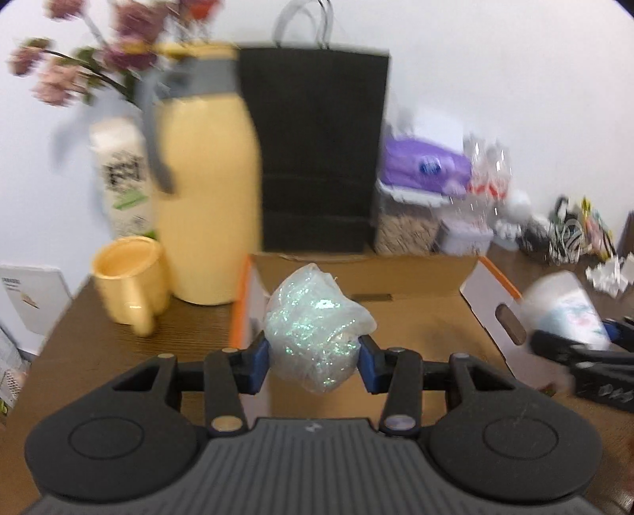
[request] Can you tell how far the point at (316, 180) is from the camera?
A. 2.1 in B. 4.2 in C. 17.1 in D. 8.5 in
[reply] C.
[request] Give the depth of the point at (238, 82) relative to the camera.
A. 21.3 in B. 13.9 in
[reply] B.
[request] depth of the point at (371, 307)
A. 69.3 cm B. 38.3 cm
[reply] B.
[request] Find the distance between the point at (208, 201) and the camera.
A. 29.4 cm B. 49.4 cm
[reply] A.
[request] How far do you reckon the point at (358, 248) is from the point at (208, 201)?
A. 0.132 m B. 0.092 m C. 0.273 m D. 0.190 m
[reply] C.
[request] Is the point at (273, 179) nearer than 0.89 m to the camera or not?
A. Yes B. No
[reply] A.
